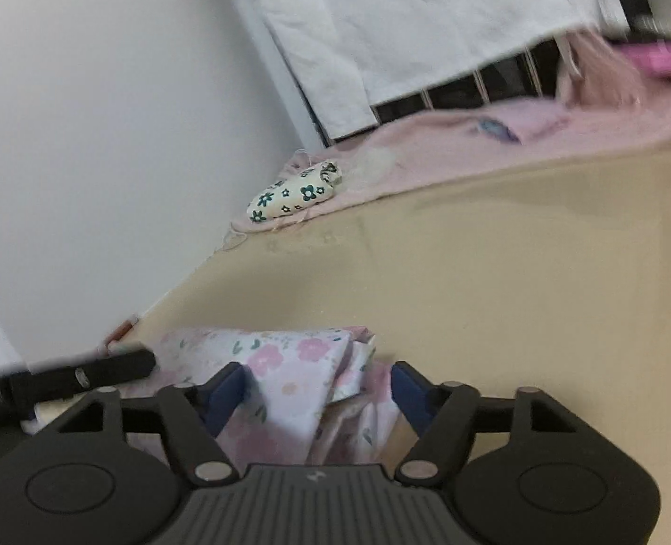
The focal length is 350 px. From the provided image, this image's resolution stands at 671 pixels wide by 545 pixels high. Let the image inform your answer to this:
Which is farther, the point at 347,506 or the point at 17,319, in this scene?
the point at 17,319

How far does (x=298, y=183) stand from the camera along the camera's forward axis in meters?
0.57

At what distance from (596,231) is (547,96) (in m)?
0.51

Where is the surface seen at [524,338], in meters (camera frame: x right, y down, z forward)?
(0.119, 0.040, 0.196)

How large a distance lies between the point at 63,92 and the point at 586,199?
0.76m

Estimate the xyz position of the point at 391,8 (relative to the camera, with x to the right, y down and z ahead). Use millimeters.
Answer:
(118, -525, 553)

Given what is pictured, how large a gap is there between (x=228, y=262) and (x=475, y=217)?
403 mm

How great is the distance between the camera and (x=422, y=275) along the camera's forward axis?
0.31 metres

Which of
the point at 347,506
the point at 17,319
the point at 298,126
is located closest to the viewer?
the point at 347,506

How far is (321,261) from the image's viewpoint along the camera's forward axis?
423 millimetres

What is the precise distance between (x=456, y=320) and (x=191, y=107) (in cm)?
70.8

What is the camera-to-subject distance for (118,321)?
1.590 feet

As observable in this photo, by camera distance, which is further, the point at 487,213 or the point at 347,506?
the point at 487,213

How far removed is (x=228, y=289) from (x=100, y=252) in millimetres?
232

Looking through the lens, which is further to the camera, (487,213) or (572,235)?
(487,213)

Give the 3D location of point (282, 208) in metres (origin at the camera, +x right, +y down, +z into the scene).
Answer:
(-0.085, -0.105, 0.566)

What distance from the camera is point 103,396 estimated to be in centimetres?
7.2

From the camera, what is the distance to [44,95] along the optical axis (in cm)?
37.5

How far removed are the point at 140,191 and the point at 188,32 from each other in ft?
1.52

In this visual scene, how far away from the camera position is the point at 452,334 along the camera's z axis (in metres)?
0.23

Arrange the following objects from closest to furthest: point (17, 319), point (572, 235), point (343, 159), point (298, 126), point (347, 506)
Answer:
point (347, 506) < point (572, 235) < point (17, 319) < point (343, 159) < point (298, 126)

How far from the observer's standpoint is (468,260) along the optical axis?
0.976ft

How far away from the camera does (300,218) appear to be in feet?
1.84
